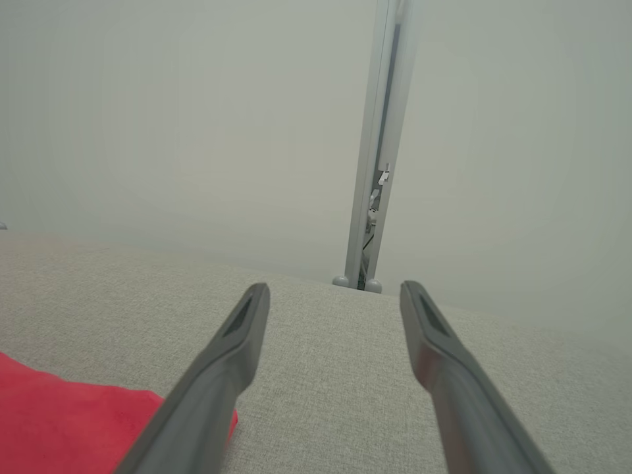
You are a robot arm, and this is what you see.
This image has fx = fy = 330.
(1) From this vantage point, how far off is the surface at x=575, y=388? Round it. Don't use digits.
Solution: twenty-eight centimetres
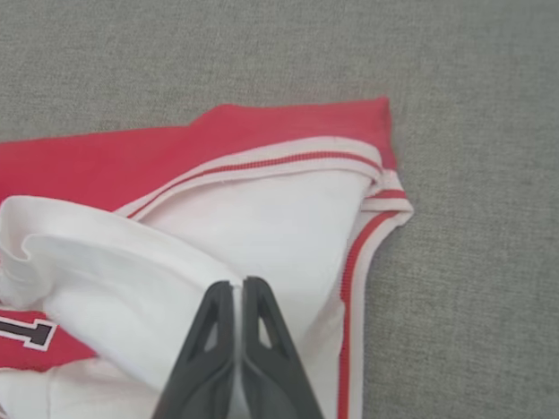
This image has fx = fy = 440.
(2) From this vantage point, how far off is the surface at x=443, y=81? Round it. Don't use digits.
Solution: eighteen centimetres
